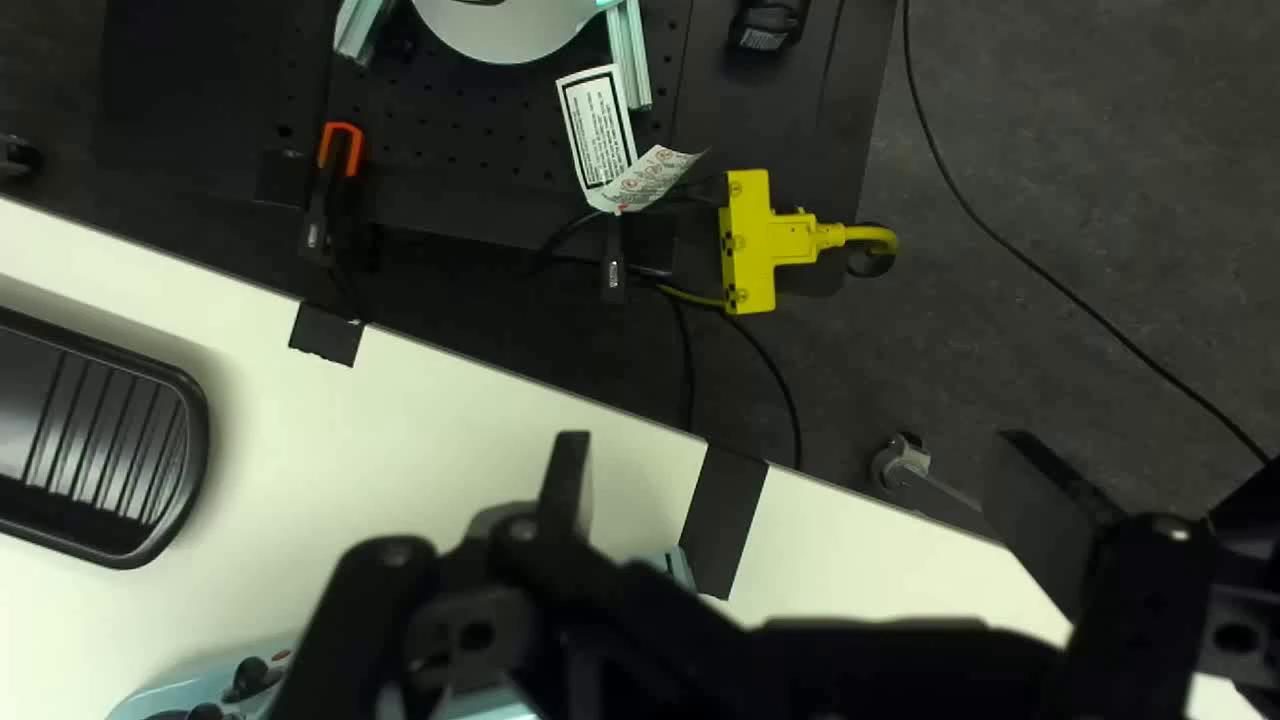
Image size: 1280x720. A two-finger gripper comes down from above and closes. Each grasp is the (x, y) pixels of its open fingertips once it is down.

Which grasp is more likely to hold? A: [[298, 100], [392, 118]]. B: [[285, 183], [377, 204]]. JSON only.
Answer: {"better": "B", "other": "misses"}

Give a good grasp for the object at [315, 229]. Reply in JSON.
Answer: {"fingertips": [[288, 200], [375, 208]]}

